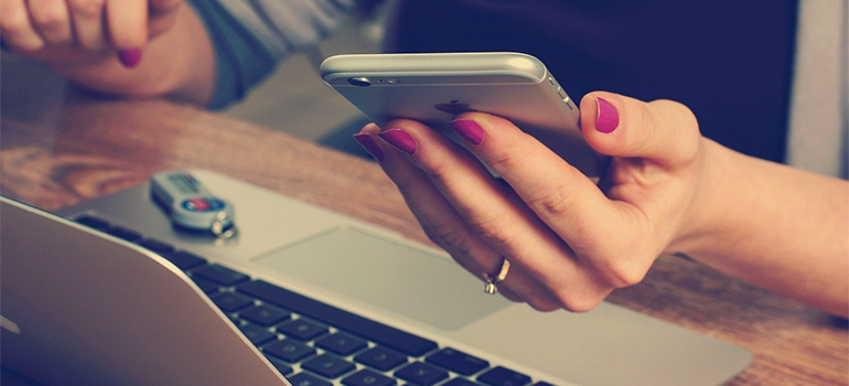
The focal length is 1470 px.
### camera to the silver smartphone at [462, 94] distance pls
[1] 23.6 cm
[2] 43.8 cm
[2]

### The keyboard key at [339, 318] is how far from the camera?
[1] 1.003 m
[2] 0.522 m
[2]

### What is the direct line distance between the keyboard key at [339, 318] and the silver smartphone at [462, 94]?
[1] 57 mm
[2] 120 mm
[2]

